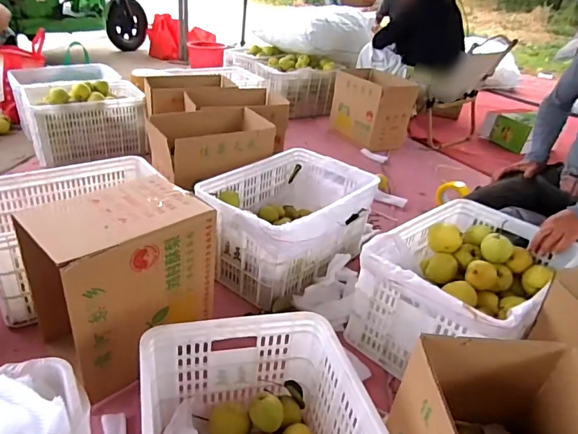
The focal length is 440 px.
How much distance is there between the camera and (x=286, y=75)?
8.827 feet

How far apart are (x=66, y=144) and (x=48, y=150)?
0.257ft

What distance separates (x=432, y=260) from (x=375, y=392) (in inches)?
15.88

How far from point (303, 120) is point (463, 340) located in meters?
2.247

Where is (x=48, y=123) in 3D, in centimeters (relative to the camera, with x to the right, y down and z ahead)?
(-102.2, -39.5, 179.3)

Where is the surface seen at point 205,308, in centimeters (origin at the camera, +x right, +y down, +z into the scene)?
(-20.9, 22.8, 106.1)

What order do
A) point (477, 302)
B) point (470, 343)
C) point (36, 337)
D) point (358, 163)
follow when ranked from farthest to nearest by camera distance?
point (358, 163)
point (477, 302)
point (36, 337)
point (470, 343)

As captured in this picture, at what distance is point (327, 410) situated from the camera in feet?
2.727

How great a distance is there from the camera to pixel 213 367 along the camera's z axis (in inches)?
33.41

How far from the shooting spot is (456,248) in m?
1.256

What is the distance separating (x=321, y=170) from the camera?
1583 millimetres

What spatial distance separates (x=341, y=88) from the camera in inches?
100.52

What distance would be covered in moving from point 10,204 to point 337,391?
1093 mm

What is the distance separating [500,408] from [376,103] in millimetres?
1834

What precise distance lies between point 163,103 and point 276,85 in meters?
0.973

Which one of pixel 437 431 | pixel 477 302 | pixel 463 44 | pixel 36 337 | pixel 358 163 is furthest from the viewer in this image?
pixel 463 44

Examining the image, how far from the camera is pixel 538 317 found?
1.001 metres

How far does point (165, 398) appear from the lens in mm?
842

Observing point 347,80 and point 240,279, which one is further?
point 347,80

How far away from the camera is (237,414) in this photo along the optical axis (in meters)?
0.859

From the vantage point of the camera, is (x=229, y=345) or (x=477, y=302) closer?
(x=229, y=345)

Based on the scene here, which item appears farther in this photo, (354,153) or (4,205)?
(354,153)

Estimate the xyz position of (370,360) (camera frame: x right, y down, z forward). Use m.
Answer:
(0.203, 0.367, 1.124)
